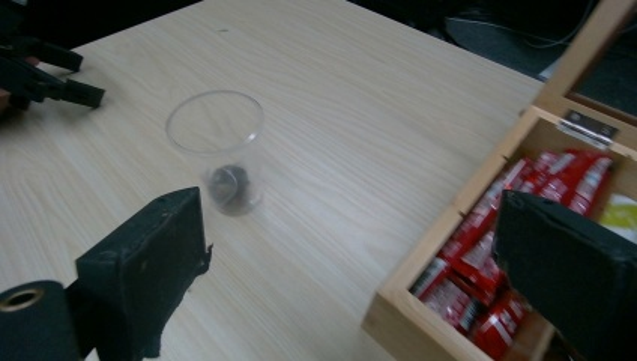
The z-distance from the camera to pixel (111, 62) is 17.6 inches.
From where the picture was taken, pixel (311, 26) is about 20.3 inches away.
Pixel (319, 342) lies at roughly 9.2 inches from the camera.
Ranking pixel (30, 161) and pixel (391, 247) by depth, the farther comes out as pixel (30, 161).
